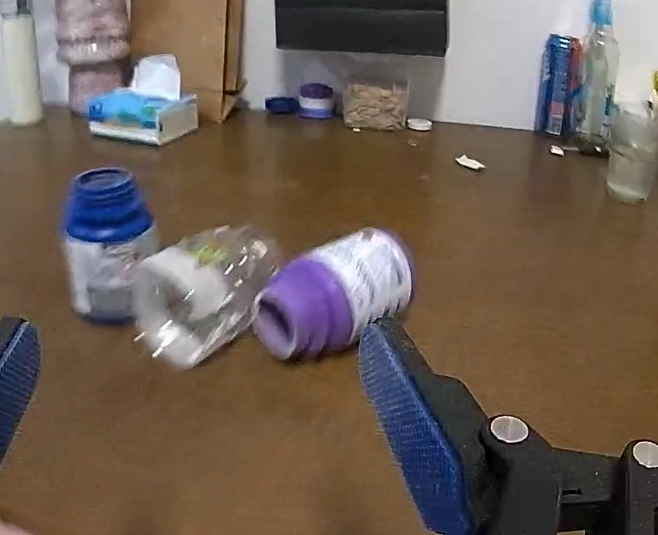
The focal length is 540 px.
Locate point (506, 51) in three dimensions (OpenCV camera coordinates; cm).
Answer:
(31.7, -34.4, 82.1)

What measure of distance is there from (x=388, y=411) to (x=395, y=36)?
2.281ft

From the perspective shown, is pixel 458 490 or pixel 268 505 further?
pixel 268 505

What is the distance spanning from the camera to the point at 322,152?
707 mm

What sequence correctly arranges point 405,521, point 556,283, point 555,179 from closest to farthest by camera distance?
1. point 405,521
2. point 556,283
3. point 555,179

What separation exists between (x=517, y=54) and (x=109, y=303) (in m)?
0.775

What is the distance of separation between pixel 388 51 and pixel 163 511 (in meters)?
0.662

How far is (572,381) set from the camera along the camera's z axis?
1.089 feet

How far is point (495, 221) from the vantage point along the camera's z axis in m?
0.541

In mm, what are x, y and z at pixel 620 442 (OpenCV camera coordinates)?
(183, 111, 281)

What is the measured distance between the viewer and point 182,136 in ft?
2.443

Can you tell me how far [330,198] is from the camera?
57.1 centimetres

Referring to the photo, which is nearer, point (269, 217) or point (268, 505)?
point (268, 505)

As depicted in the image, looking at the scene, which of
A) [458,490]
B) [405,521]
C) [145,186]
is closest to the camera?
[458,490]

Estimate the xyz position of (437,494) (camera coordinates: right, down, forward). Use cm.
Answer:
(1.9, 3.7, 8.2)

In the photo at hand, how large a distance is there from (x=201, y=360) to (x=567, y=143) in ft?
2.329

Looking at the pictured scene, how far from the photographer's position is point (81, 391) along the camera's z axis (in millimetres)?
294

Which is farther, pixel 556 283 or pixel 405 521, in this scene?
pixel 556 283

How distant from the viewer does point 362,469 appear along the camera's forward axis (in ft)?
0.881

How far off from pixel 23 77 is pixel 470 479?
919 mm

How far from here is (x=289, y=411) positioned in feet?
0.993

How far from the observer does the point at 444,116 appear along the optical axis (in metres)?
0.890

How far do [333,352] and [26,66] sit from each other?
2.436 feet
